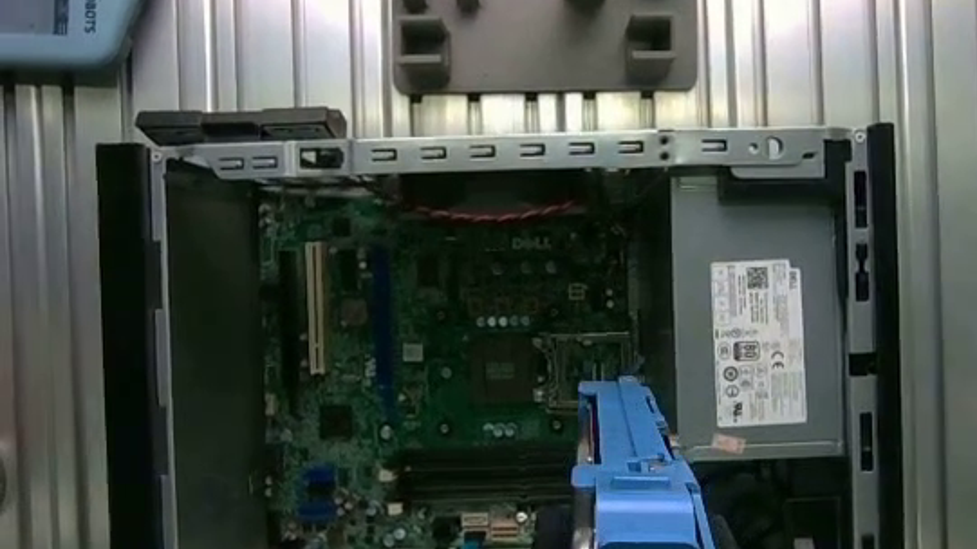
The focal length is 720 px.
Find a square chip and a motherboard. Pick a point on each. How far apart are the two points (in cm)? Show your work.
Square chip: at (499, 356), depth: about 47.3 cm
Motherboard: at (436, 338), depth: about 47.3 cm
Difference across the image: about 4.3 cm
Depth difference = 47.3 - 47.3 = 0.0 cm
Total distance = sqrt(difference across the image^2 + depth difference^2) = sqrt(4.3^2 + 0.0^2) = 4.3 cm
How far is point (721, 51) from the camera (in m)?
0.492
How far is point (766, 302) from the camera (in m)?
0.335
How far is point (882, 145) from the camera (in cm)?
32.3
